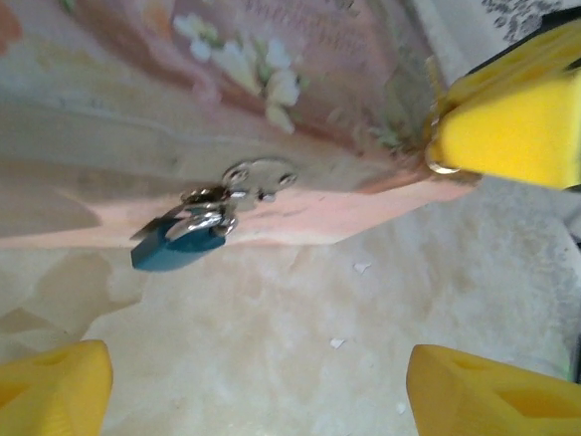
As seen in the picture, which way should the gripper move horizontally to make room between itself and the padlock located at [178, 249]? right
is the flat pink box located at [273, 38] close enough for the fingertips if they can only reach 5 inches? Return a boolean. true
Will the fingertips go beyond the padlock located at [178, 249] if the gripper is pushed forward 3 inches? Return a boolean. true
Judging by the image, which way, down or up, should the padlock located at [178, 249] go to reach the flat pink box located at [273, 38]? up
